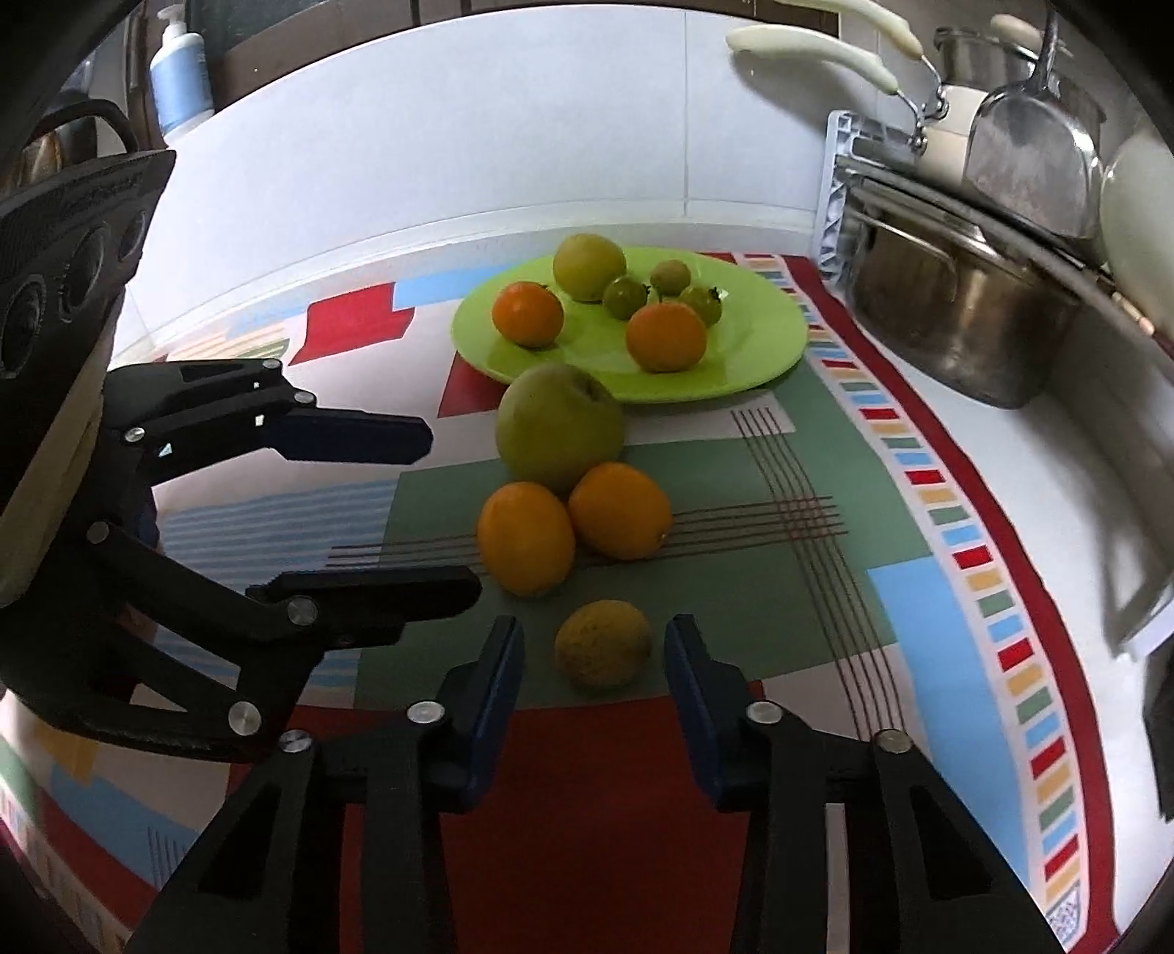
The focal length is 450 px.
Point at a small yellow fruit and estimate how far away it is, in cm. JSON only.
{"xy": [603, 644], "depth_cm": 11.9}
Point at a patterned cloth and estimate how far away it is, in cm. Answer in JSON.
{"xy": [660, 832], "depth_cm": 10.0}
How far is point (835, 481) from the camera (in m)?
0.18
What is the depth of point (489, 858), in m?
0.10
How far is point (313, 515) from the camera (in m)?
0.18
